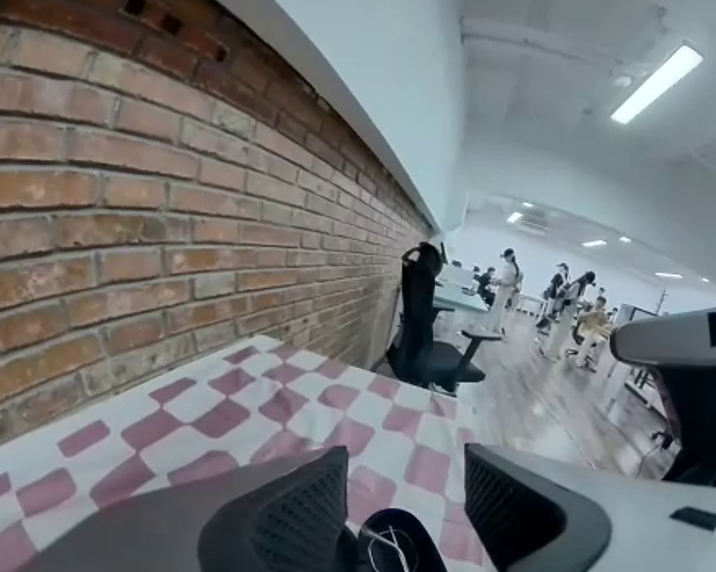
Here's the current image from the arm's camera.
<question>Say whether the surface at x=242, y=190 is located less than 100 cm from the camera that shot this. Answer yes or no.</question>
<answer>Yes.</answer>
<question>How much distance separates the camera from the red-and-white checked cloth at pixel x=278, y=404?</question>
<answer>40.3 cm.</answer>
<question>From the camera's point of view, which is nearer: the surface at x=469, y=281 or the surface at x=366, y=118?</question>
<answer>The surface at x=366, y=118.</answer>
<question>From the camera, how far is the surface at x=295, y=357?</question>
<answer>58.6 cm.</answer>
